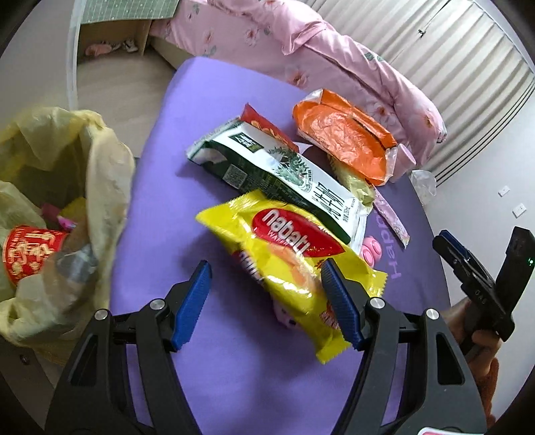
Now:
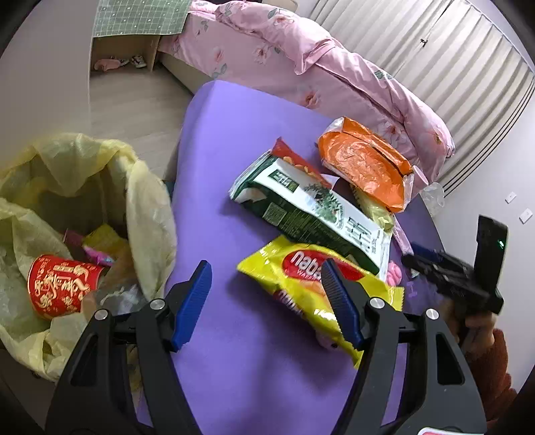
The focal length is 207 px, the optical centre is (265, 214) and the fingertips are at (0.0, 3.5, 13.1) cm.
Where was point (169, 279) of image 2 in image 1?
[122, 238]
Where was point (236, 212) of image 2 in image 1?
[195, 174]
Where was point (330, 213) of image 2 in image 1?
[297, 177]
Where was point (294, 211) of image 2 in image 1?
[254, 172]
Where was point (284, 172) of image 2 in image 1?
[249, 136]
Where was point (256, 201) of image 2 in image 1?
[217, 163]
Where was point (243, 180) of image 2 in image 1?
[203, 141]
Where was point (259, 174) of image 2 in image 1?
[220, 134]
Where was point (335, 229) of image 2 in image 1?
[300, 192]
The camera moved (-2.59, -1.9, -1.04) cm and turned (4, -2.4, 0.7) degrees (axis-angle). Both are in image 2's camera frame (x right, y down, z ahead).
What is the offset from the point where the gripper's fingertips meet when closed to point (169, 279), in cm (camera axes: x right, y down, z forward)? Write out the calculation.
Same point in image 1: (122, 238)
Lens distortion: too large to triangulate
Depth ≈ 12.4 cm
Right of the camera ≈ -6.5 cm
Down from the camera ≈ 4.4 cm
Offset = (right, down, depth) - fingertips = (-6.5, 4.4, 12.4) - (0.0, 3.5, 13.1) = (-6.5, 0.9, -0.7) cm
Would closing now pinch that exact spot? no
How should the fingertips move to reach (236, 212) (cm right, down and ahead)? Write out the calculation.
Same point in image 1: (195, 174)
Lens distortion: too large to triangulate
Depth ≈ 17.7 cm
Right of the camera = (x - centre x) · depth / focal length = (236 - 265) · 17.7 / 207 = -2.5 cm
Down from the camera = (y - centre y) · depth / focal length = (212 - 214) · 17.7 / 207 = -0.2 cm
Offset = (right, down, depth) - fingertips = (-2.5, -0.2, 17.7) - (0.0, 3.5, 13.1) = (-2.5, -3.7, 4.6) cm
Would closing now pinch that exact spot? no
